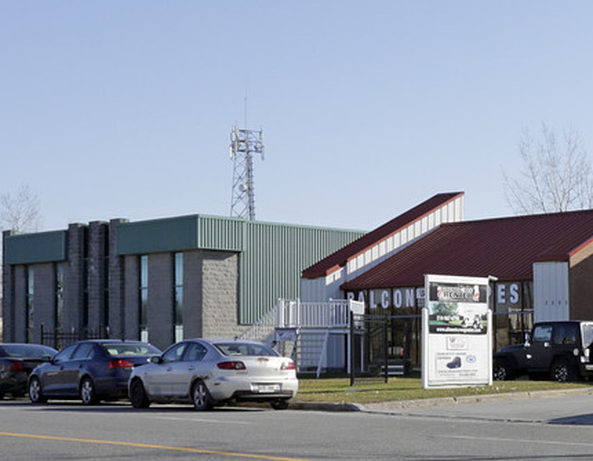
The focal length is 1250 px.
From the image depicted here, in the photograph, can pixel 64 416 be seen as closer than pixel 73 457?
No

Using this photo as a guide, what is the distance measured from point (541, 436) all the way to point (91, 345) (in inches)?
532

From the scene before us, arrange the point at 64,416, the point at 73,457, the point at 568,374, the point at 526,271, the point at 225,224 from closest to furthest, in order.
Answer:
1. the point at 73,457
2. the point at 64,416
3. the point at 568,374
4. the point at 526,271
5. the point at 225,224

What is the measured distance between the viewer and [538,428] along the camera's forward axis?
63.3ft

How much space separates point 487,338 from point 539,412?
754cm

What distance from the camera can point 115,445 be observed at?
16207mm

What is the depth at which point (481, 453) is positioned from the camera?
48.5ft

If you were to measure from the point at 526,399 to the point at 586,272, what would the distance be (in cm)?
1139

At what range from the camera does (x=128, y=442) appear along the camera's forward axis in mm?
16634

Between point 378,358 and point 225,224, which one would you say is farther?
point 225,224

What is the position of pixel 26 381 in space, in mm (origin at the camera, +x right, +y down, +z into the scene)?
(-6496, 3634, 30764)

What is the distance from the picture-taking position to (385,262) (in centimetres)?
4534

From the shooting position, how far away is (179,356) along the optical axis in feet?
82.7

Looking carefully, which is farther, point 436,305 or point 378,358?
point 378,358

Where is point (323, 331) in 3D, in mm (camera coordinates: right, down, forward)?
(873, 3266, 40545)

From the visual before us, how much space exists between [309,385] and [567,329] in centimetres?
707

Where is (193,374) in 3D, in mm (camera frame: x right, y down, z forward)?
(-1981, 2783, 24486)

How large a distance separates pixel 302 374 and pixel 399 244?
864cm

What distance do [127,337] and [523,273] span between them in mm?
18629

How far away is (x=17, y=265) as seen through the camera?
57583mm

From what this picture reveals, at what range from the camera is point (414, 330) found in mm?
40866

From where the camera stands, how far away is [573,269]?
37.5m

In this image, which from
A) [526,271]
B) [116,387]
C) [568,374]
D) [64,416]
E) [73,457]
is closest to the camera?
[73,457]
